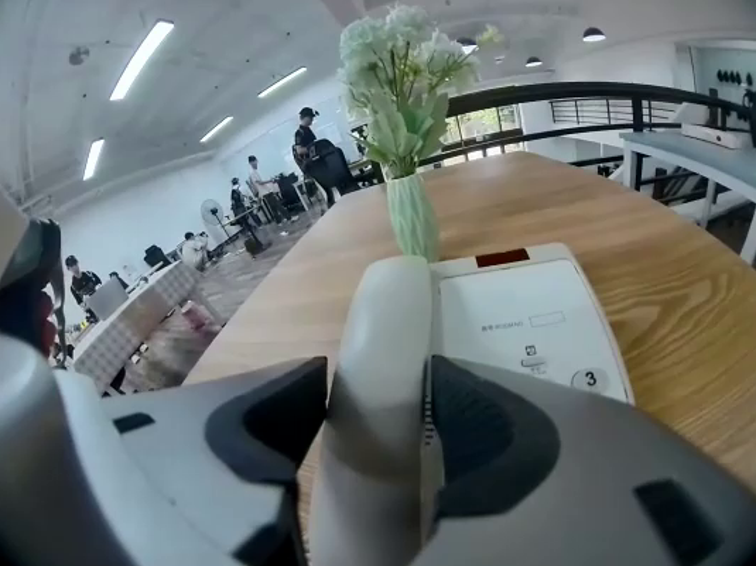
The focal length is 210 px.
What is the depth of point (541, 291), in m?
0.117
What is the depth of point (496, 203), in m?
0.385
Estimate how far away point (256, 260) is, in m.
3.169
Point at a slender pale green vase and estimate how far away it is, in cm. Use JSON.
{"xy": [416, 216], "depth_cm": 23.1}
